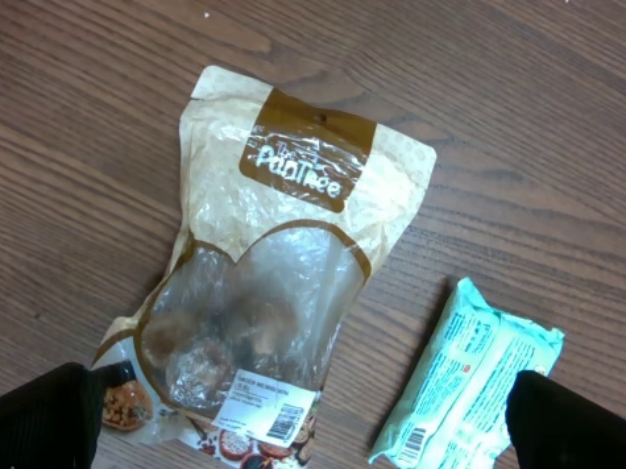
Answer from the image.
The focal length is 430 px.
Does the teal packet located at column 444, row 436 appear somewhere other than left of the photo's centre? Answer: yes
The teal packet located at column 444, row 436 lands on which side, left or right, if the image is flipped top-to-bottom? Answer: right
